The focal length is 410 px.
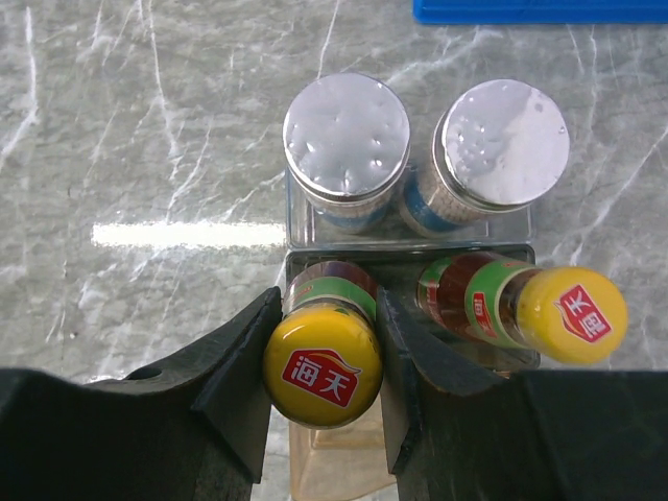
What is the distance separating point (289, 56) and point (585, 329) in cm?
30.5

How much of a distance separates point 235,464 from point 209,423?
23mm

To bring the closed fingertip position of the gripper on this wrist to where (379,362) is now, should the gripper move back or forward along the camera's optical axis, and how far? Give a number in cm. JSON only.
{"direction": "back", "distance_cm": 3.6}

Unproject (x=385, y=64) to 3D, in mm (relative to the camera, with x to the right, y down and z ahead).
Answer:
(36, -152, 337)

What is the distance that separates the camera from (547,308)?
0.14m

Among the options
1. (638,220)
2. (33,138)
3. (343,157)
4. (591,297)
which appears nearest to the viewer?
(591,297)

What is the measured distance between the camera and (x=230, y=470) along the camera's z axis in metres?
0.08

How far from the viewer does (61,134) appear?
34.5 cm

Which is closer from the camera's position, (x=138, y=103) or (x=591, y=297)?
(x=591, y=297)

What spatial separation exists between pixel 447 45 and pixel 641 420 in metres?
0.36

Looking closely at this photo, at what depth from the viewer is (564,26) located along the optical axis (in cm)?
33.3

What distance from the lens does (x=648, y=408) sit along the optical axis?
0.03 meters

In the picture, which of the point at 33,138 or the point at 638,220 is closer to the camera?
the point at 638,220

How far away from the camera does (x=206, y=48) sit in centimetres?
34.4

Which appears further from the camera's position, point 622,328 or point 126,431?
point 622,328

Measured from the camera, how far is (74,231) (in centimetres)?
34.1

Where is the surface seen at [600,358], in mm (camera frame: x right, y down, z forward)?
(86, 37, 135)

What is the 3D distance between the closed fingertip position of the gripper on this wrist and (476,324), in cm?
8.1

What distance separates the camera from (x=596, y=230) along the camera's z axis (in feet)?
1.07

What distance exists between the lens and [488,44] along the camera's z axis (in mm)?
335

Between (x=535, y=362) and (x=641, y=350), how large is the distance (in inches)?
4.94

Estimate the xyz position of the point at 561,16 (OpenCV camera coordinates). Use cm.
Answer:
(17.4, -18.4, 32.2)

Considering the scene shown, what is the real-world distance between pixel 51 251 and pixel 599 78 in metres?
0.47

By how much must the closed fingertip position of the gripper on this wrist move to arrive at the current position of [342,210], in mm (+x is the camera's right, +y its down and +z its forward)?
(6, -38, 63)

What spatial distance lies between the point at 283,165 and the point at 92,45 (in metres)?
0.20

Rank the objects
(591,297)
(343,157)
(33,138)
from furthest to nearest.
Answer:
(33,138) > (343,157) > (591,297)

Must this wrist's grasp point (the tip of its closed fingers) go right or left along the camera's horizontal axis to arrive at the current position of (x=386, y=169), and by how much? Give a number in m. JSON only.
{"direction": "right", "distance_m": 0.025}
